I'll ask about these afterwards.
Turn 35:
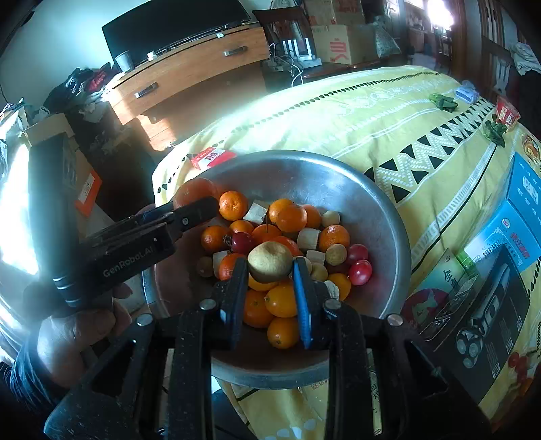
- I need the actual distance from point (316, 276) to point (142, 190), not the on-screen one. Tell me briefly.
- Estimated: 1.211 metres.
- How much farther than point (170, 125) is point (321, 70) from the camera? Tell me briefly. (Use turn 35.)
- That's about 0.149 metres.
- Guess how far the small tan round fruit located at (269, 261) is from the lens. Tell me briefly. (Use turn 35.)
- It's 0.111 metres away.
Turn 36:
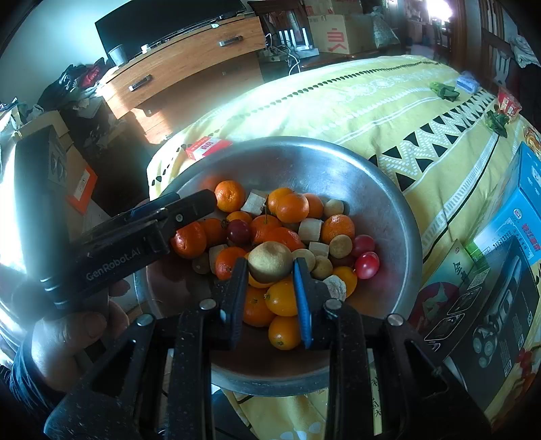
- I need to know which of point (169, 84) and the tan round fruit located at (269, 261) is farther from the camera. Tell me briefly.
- Point (169, 84), by depth.
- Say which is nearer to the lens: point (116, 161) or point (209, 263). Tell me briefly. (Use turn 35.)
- I'd say point (209, 263).
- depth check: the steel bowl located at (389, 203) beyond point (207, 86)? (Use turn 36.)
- No
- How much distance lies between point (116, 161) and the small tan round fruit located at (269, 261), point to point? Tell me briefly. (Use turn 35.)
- My estimate is 1.191 metres.
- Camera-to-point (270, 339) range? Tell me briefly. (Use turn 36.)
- Roughly 0.163 metres.
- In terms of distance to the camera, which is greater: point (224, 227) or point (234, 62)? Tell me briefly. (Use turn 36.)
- Point (234, 62), I'd say.
